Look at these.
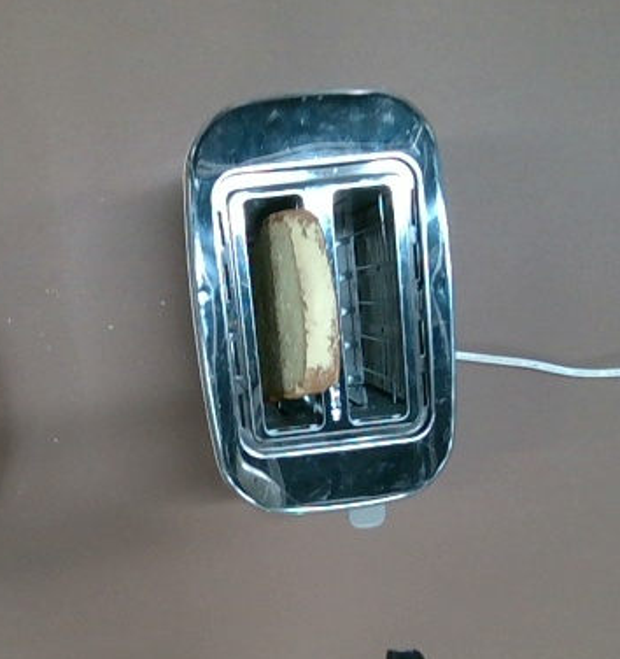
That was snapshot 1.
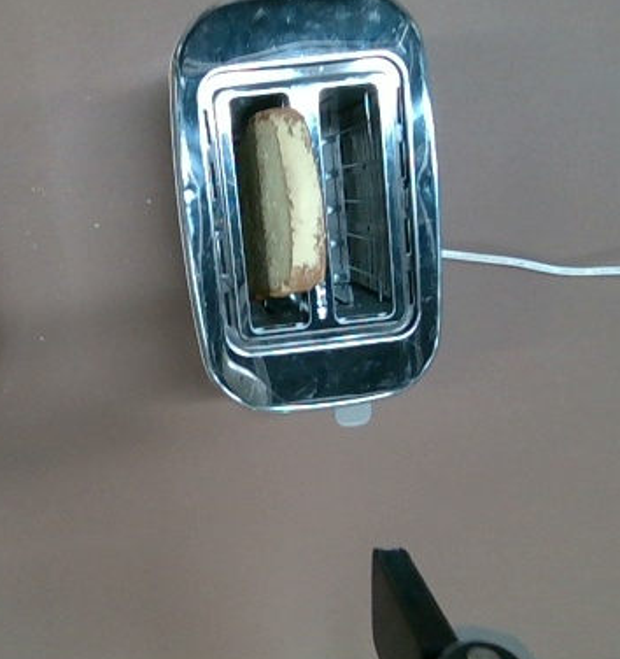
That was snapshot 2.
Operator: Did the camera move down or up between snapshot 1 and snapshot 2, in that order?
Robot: Down.
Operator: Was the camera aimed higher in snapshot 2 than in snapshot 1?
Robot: No.
